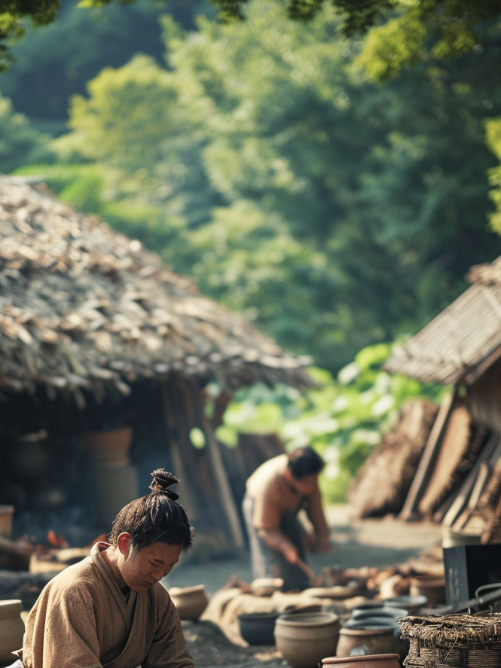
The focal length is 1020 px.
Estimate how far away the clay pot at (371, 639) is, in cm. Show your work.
Edge pixels: (337, 643), (395, 639)
Physical size ~ 34.9 cm
Size in the image = sqrt((395 - 337)**2 + (643 - 639)**2) = 58 px
Depth = focal length * physical size / size in the image = 1020 * 34.9 / 58 = 613.8 cm
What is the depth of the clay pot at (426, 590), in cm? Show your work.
Edge pixels: (409, 592), (445, 592)
Physical size ~ 28.3 cm
Size in the image = 445 - 409 = 36 px
Depth = focal length * physical size / size in the image = 1020 * 28.3 / 36 = 801.8 cm
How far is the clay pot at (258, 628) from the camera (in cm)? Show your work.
Edge pixels: (237, 618), (277, 618)
Physical size ~ 30.5 cm
Size in the image = 277 - 237 = 40 px
Depth = focal length * physical size / size in the image = 1020 * 30.5 / 40 = 777.8 cm
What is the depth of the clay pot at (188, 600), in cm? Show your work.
Edge pixels: (171, 599), (208, 599)
Physical size ~ 29.6 cm
Size in the image = 208 - 171 = 37 px
Depth = focal length * physical size / size in the image = 1020 * 29.6 / 37 = 816.0 cm
